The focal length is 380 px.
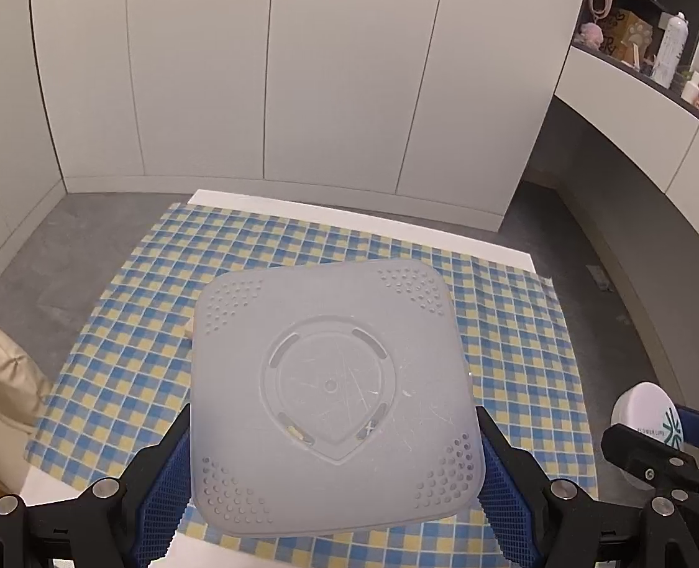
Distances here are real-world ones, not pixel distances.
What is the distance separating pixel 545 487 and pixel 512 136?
131.3cm

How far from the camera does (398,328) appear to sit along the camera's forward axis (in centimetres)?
10.9

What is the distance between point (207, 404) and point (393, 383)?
0.05 m

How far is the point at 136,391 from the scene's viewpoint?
1.045 feet

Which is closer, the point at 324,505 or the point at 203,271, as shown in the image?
the point at 324,505

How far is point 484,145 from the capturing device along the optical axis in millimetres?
1184

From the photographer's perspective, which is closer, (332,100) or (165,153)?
(332,100)

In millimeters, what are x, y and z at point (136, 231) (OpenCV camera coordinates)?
(-729, -192, 1159)

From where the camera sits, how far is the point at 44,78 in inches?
35.91

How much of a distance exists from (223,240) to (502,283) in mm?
388

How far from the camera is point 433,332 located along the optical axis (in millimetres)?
109

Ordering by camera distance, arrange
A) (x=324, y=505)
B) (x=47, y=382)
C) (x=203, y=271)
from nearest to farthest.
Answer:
1. (x=324, y=505)
2. (x=47, y=382)
3. (x=203, y=271)

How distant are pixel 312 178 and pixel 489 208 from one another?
668 mm

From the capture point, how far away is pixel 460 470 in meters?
0.09

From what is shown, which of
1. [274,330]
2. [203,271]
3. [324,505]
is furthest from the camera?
[203,271]

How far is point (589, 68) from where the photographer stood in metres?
0.81

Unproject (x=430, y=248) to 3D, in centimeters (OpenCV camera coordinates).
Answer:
(11.5, -5.1, 53.6)

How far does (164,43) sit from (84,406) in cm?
112.8

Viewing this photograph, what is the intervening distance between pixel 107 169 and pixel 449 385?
156.9cm

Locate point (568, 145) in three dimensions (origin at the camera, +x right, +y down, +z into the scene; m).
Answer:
(1.152, -0.747, 1.679)

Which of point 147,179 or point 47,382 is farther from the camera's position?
point 147,179

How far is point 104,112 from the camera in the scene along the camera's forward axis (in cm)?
106.3

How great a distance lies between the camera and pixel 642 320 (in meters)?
1.17
